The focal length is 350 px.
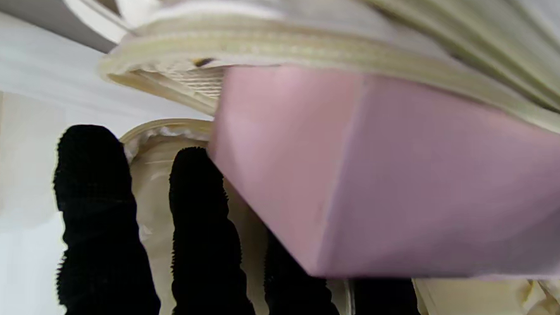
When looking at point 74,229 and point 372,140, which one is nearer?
point 372,140

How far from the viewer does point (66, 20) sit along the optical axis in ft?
0.96

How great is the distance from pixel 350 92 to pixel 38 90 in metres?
0.36

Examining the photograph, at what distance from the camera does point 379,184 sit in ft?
0.20

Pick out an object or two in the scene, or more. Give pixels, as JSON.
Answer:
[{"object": "pink box", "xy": [408, 174]}]

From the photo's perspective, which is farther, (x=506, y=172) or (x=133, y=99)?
(x=133, y=99)

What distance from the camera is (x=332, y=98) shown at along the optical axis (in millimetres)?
64

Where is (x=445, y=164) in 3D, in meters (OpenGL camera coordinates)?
(0.031, -0.001, -0.066)

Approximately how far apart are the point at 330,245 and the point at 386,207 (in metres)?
0.01

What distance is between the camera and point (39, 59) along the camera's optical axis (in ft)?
1.06

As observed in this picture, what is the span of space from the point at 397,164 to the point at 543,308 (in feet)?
0.55

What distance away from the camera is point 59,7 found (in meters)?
0.27

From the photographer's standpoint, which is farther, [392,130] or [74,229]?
[74,229]

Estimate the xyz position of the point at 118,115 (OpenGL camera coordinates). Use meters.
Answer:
(-0.179, 0.047, -0.381)

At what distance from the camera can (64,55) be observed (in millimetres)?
340

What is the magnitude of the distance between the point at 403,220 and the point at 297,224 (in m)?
0.02

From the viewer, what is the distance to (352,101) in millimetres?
60

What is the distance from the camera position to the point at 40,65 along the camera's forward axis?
32.5cm
